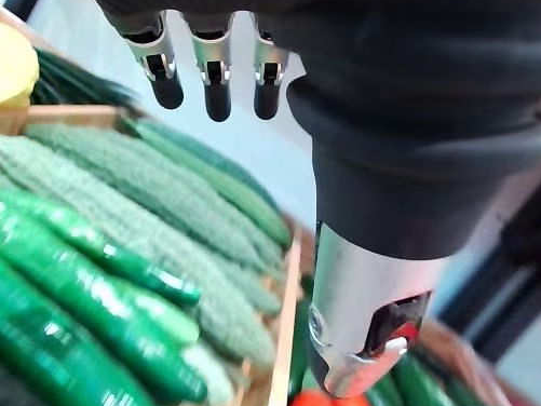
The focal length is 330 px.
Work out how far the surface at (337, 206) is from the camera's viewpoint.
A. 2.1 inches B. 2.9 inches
B. 2.9 inches
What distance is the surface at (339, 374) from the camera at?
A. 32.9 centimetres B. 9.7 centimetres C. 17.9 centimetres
B. 9.7 centimetres
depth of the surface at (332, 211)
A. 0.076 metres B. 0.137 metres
A. 0.076 metres
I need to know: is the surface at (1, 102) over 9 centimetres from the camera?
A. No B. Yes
B. Yes
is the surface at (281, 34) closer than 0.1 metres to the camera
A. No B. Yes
B. Yes
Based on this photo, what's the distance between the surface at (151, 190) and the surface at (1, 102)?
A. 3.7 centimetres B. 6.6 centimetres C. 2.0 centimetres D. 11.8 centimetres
D. 11.8 centimetres
